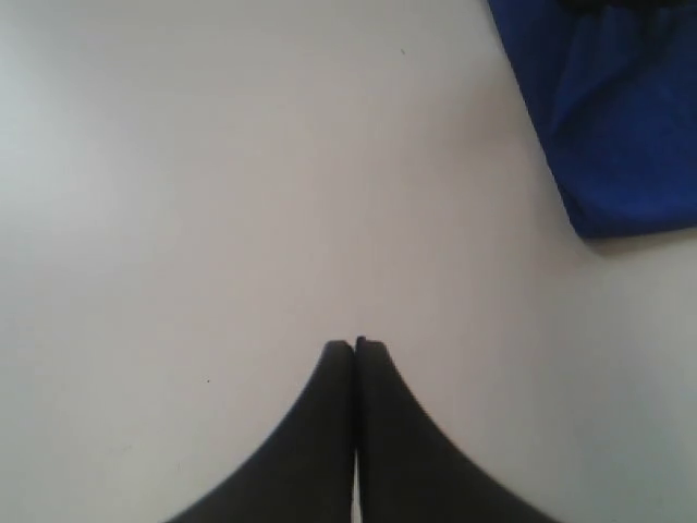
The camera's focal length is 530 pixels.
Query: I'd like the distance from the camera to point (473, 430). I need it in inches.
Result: Roughly 12.3 inches from the viewpoint.
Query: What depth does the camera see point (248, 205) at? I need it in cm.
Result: I'd say 36.3 centimetres.
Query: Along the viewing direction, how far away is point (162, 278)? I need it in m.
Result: About 0.341 metres from the camera.
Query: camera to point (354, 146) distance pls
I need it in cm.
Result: About 38.4 centimetres.
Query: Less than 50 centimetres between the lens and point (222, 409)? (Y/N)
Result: Y
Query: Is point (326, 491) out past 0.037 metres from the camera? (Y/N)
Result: Y
